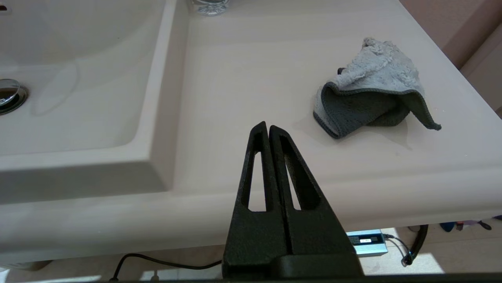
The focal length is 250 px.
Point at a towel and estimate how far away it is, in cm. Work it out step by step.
Position in the image: (370, 96)
Endpoints: (318, 91), (420, 82)
Size in pixels = sqrt((420 - 318)**2 + (91 - 82)**2) = 102 px
True size ~ 10.6 cm
Distance from the camera = focal length * true size / size in pixels = 250 * 10.6 / 102 = 26.0 cm
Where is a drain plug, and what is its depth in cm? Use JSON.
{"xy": [13, 91], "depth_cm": 37.7}
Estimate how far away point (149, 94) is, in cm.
23.5
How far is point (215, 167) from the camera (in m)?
0.252
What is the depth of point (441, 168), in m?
0.257
